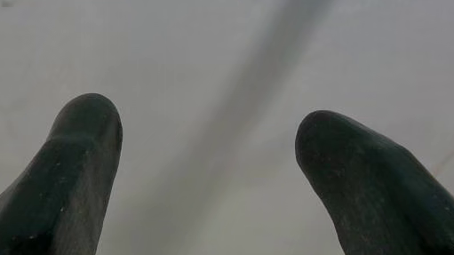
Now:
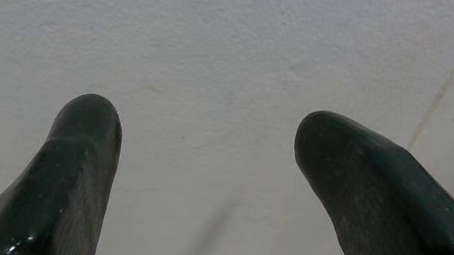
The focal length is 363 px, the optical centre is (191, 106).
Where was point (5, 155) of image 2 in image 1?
[93, 48]
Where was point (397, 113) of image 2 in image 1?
out of view
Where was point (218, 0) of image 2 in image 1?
out of view
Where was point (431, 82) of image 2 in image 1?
out of view
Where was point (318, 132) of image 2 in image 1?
on the gripper
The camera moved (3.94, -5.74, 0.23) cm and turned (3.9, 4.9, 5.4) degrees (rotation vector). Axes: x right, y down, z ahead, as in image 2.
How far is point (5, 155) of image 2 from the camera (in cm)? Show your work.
In image 1: (93, 48)
Lens distortion: small
Without the rotation = (93, 48) rotated by (-3.9, -4.9, -5.4) degrees = (56, 83)
Parallax in y = 83 - 155 = -72 px
Pixels from centre = 83 - 106 = -23 px
Depth = (focal length * move down - pixels from centre * move ahead) / parallax = (363 * (-5.74) - (-23) * 0.23) / (-72) = (-2083.62 - (-5.29)) / (-72) = -2078.33 / (-72) = 28.9 cm
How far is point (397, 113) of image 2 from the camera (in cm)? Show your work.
In image 1: out of view, so can't triangulate
Estimated depth: about 33.7 cm
